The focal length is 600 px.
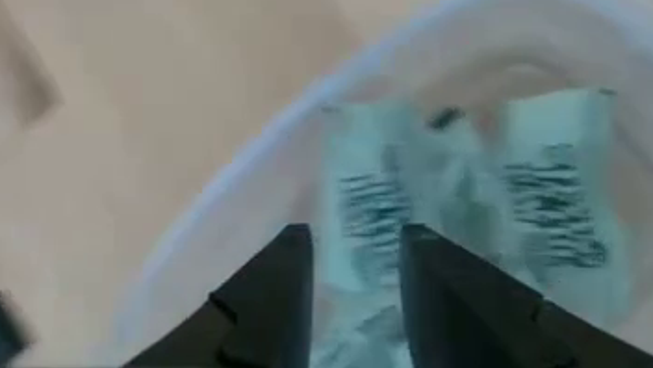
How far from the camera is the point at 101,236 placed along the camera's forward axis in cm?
19.8

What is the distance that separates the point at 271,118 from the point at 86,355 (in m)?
0.115

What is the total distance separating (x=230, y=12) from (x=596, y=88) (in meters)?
0.095

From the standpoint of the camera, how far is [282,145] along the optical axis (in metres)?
0.169

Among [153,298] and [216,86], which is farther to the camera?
[153,298]

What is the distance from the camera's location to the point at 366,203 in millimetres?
136

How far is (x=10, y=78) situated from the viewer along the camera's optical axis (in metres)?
0.196

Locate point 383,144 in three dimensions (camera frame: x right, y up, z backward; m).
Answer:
(0.012, 0.009, -0.135)

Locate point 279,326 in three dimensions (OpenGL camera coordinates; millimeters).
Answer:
(-5, -16, -69)

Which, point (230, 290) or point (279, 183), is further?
point (279, 183)

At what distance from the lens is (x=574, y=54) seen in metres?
0.139

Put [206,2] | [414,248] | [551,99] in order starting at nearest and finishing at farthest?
1. [414,248]
2. [551,99]
3. [206,2]

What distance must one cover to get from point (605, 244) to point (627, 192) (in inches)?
0.52

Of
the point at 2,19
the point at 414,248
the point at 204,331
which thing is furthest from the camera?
the point at 2,19

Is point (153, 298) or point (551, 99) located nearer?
point (551, 99)

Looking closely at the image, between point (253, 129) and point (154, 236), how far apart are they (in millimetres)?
51

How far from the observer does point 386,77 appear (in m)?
0.154

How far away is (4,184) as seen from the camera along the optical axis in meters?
0.207

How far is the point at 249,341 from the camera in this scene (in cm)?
6.5

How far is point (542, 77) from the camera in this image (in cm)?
14.3

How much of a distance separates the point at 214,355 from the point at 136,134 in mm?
135

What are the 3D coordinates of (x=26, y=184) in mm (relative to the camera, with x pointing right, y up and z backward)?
(-104, 0, -204)

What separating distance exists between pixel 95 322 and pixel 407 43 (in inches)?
5.60
